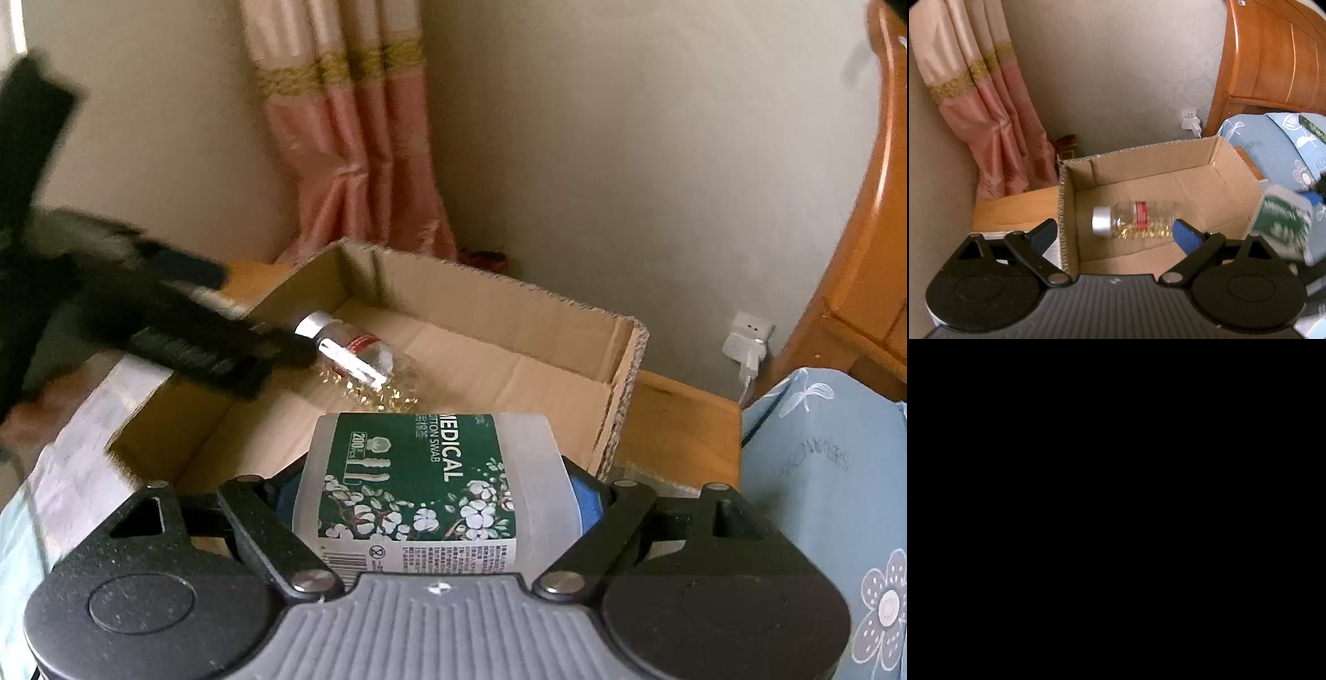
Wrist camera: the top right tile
In this image, the depth of the capsule bottle at pixel (1133, 220) is roughly 21.2 cm.
The pale wall at pixel (1117, 78) lies at roughly 68.1 cm from the camera.
Relative to the pink curtain at pixel (987, 125), the wall socket at pixel (1191, 120) is further back by 41.9 cm.
Seen from the camera, the cardboard box at pixel (1065, 208) lies at a depth of 21.9 cm.
Seen from the camera, the blue floral pillow at pixel (1274, 146) lies at a depth of 49.1 cm.
The real-world distance between the surface at (993, 200) and the pale wall at pixel (1117, 78) is approximately 61.0 cm.
Of the surface at (1087, 196) and the surface at (1195, 45), the one sitting further away is the surface at (1195, 45).
The vector from the pink curtain at pixel (987, 125) to the cardboard box at pixel (1065, 208) has a length of 36.5 cm.
